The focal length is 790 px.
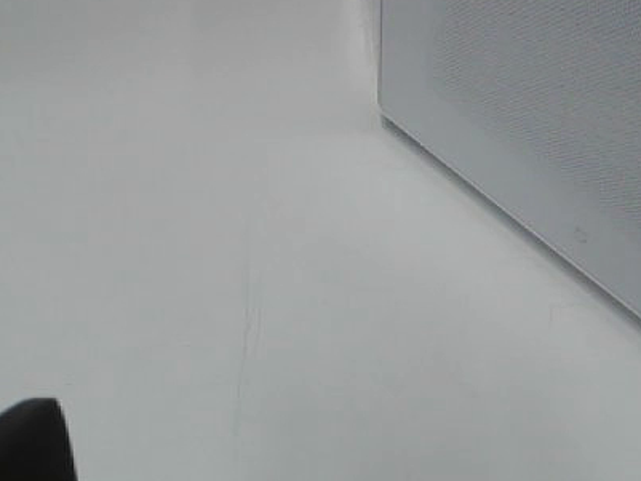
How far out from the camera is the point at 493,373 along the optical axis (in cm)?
41.2

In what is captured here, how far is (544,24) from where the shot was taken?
36.9 centimetres

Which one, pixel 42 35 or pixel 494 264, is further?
pixel 42 35

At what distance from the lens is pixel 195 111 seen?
568 millimetres

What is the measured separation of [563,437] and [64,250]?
0.305 metres

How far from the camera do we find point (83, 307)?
1.504 ft

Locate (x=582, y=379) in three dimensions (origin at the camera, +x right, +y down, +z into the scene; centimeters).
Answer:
(13.8, 7.3, 40.5)

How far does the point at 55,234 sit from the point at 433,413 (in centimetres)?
25.6

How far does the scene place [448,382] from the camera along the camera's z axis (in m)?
0.409

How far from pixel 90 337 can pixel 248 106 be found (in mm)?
208

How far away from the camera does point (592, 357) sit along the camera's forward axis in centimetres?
41.4

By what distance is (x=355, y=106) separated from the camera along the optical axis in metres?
0.562

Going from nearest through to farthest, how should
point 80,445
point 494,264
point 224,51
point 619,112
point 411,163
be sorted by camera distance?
1. point 619,112
2. point 80,445
3. point 494,264
4. point 411,163
5. point 224,51

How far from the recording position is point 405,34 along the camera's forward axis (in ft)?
1.540

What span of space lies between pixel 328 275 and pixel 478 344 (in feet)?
0.318

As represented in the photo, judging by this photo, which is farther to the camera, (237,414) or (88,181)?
(88,181)

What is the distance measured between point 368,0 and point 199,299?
31.7 centimetres

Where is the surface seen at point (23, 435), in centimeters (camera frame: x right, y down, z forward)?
(-3.9, 2.6, 10.9)

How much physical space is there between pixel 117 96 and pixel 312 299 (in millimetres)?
235

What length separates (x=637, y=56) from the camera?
33.2 centimetres

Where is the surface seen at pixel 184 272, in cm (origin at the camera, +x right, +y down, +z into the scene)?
(-7.9, 1.9, 47.1)

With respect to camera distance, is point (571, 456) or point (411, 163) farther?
point (411, 163)

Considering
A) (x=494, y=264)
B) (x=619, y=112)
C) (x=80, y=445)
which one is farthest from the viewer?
(x=494, y=264)
